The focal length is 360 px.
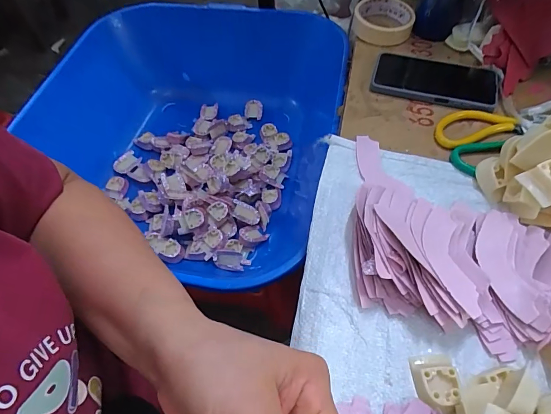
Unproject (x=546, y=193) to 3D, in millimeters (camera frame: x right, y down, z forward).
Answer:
(261, -13, 346)

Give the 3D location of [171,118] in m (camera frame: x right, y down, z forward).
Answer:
(-0.250, -0.211, 0.890)

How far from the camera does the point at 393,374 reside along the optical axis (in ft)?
1.008

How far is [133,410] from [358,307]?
0.215 meters

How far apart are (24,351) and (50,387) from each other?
0.95 inches

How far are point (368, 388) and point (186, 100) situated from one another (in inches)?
29.37

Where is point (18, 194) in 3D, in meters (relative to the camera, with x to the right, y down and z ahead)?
(-0.170, -0.008, 0.246)

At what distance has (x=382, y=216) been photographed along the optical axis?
0.351 metres

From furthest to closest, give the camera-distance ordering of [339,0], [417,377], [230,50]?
1. [339,0]
2. [230,50]
3. [417,377]

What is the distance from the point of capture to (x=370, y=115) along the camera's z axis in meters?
0.481

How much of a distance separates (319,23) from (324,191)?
470mm

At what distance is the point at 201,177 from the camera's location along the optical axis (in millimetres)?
714

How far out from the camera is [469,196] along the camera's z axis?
40.7 centimetres

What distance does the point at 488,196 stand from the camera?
407 millimetres

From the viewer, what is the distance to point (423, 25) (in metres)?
0.551

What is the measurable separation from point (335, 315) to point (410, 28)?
18.22 inches

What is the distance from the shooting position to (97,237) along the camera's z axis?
0.259 m

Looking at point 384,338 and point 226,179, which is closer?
point 384,338

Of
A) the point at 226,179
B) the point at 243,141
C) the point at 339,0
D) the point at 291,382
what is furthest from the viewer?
the point at 339,0

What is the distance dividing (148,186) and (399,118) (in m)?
0.473

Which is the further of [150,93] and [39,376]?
[150,93]

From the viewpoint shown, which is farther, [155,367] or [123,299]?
[123,299]

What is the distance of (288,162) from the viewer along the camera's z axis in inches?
28.32
